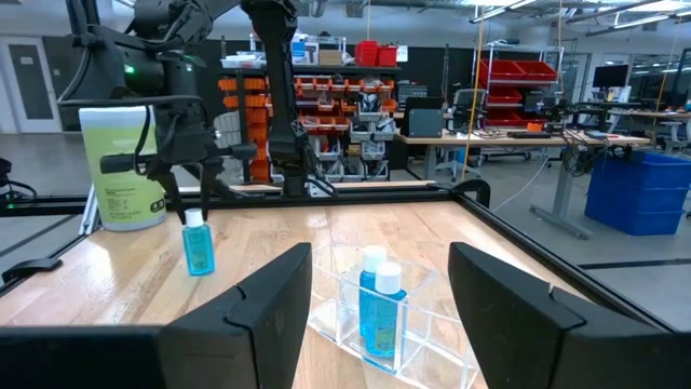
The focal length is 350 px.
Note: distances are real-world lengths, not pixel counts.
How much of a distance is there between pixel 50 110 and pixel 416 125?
563.2cm

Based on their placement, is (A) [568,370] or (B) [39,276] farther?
(B) [39,276]

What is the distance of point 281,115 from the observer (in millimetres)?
683

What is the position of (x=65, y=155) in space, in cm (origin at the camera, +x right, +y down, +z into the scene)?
(-348.5, -51.1, 427.4)

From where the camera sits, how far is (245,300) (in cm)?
6.7

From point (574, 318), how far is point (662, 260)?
3155mm

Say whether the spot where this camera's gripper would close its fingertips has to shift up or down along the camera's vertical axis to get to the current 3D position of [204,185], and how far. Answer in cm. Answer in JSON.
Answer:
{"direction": "up", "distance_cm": 3.3}

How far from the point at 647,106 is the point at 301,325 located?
22.127 feet

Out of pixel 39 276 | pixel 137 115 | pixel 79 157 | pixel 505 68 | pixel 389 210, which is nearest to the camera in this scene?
pixel 39 276

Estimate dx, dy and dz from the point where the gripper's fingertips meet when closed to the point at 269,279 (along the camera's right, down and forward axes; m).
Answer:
(-0.028, 0.000, -0.031)

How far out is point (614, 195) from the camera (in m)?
2.859

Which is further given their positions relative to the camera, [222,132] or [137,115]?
[222,132]

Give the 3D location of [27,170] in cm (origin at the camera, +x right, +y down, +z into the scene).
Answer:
(-331.4, -27.2, 358.7)

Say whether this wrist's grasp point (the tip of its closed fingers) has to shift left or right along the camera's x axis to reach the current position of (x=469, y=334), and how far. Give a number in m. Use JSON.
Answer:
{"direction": "right", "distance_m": 0.022}

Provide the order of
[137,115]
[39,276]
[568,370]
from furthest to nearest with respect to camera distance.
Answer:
[137,115] → [39,276] → [568,370]

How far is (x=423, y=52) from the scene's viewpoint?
507.0 centimetres

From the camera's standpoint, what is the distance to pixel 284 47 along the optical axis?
0.640 meters

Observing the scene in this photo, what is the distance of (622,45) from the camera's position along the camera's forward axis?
5.209 metres

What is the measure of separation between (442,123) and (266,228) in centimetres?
200.3

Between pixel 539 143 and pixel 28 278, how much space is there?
2815mm

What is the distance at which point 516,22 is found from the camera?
5.165m

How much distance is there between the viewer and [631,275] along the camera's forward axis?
7.161 feet

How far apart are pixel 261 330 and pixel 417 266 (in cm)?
46.0

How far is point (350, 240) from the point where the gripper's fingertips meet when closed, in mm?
484

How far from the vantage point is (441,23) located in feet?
16.618

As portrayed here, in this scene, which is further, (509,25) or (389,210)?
(509,25)

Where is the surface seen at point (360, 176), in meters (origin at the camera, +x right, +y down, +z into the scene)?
(0.087, -0.138, 2.444)
